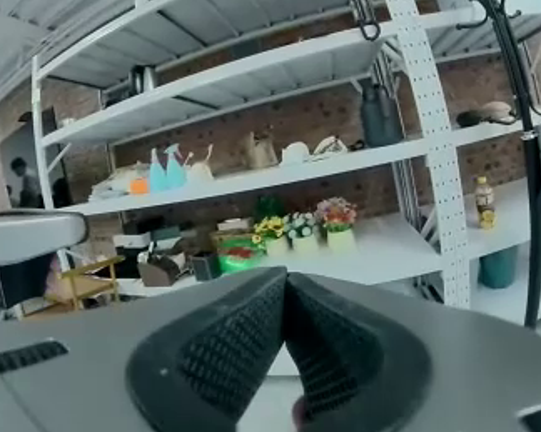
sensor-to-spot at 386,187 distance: 1.42 m
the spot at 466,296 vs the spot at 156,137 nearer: the spot at 466,296
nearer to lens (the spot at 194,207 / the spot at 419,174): the spot at 419,174
